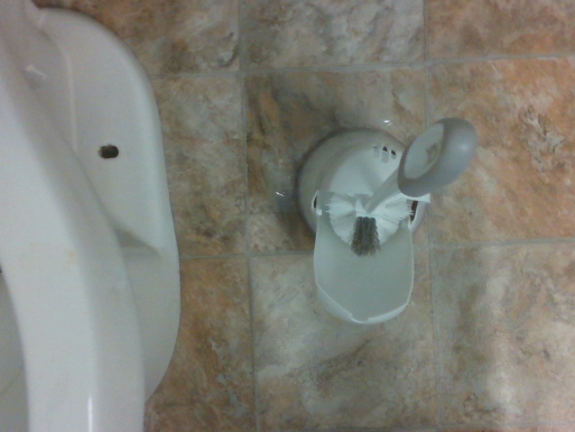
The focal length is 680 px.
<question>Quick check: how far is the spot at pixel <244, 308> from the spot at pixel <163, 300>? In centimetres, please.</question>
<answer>9.1 centimetres</answer>
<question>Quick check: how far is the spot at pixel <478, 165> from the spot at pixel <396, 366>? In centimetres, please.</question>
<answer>23.5 centimetres</answer>
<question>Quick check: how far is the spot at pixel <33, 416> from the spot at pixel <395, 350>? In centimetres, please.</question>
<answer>45.4 centimetres</answer>
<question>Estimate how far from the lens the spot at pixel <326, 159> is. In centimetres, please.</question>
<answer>67.6 centimetres</answer>
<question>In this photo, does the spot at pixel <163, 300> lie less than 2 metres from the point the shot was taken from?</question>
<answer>Yes</answer>
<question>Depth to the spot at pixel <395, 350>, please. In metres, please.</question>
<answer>0.747 metres</answer>
